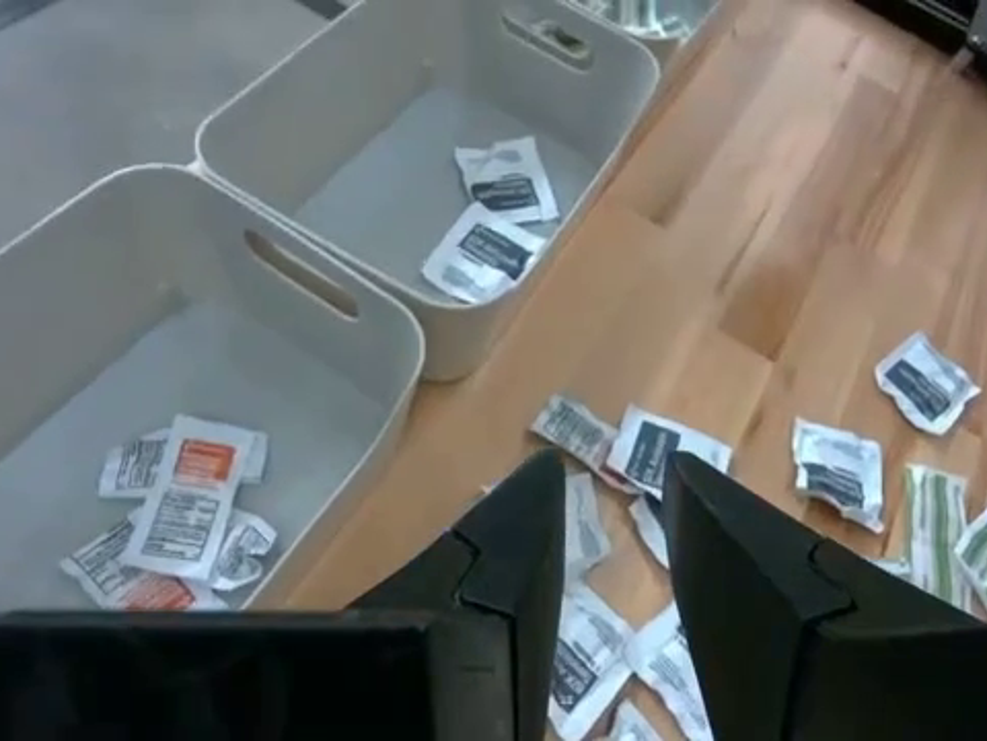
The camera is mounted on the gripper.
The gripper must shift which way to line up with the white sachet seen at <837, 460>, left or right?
right
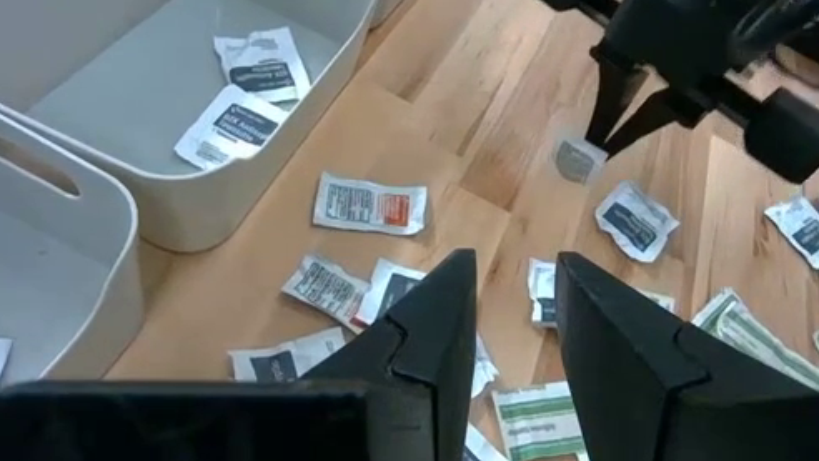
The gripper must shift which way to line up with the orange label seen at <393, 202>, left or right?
left
